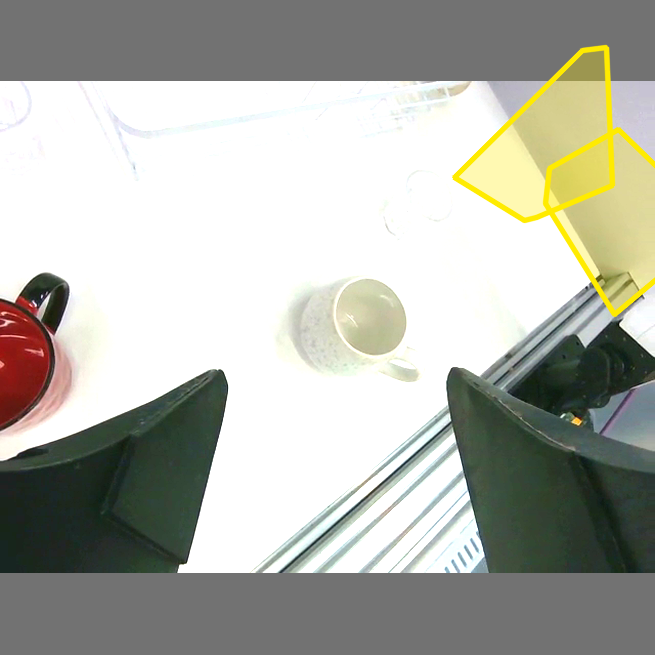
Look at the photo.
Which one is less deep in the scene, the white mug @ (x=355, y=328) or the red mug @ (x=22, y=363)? The red mug
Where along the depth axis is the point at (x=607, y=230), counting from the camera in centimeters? 67.2 cm
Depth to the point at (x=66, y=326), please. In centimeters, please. 33.7 cm
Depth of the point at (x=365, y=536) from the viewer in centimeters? 39.6 cm
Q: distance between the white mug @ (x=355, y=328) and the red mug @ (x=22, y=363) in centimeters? 29.2 cm
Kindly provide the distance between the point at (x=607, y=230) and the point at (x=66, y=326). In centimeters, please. 78.7 cm
